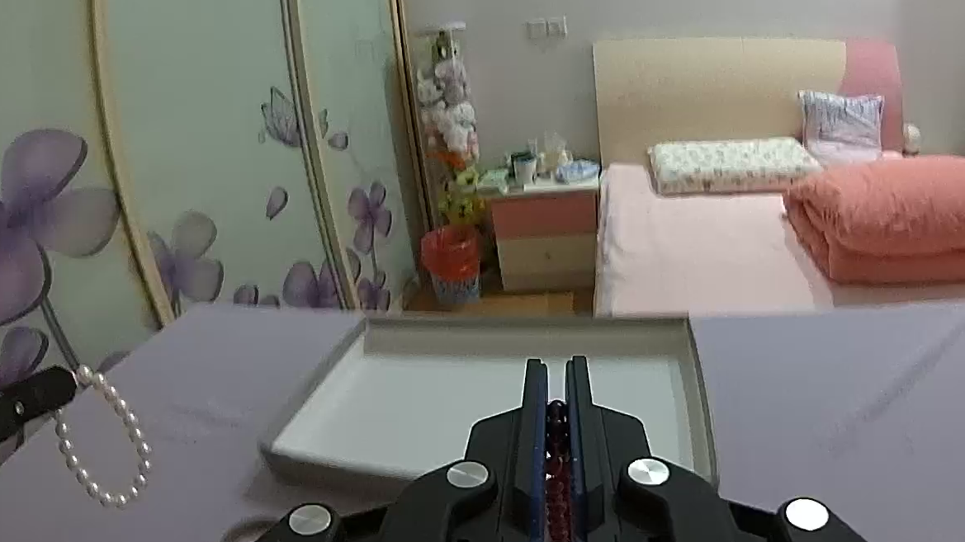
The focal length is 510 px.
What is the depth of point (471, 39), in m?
2.216
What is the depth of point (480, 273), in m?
2.335
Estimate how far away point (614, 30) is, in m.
2.130
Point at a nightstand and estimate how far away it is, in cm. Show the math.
Position in the image: (546, 225)
Edges: (543, 181), (548, 290)
Apparent size = √((548 - 543)² + (290 - 181)²) = 109 px
Real size ≈ 47.6 cm
Depth = focal length × real size / apparent size = 510 × 47.6 / 109 = 222.7 cm
